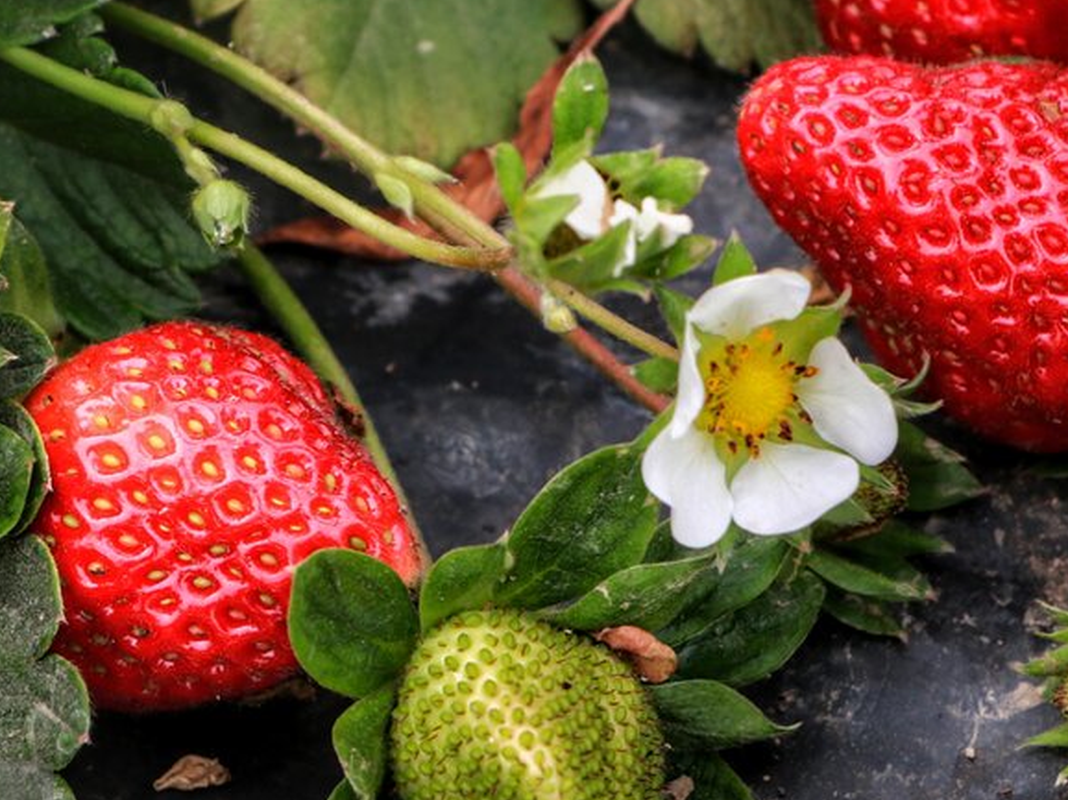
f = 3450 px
1. Give your best guess for how wide the green stem at (239, 156) is. (Unit: cm)
0.2
2. Any idea how far the thin plant stem at (320, 361) is from the red strawberry at (1007, 230), in cm?
6.0
3. camera to the green stem at (239, 156) distance pls
(Unit: cm)
28.1
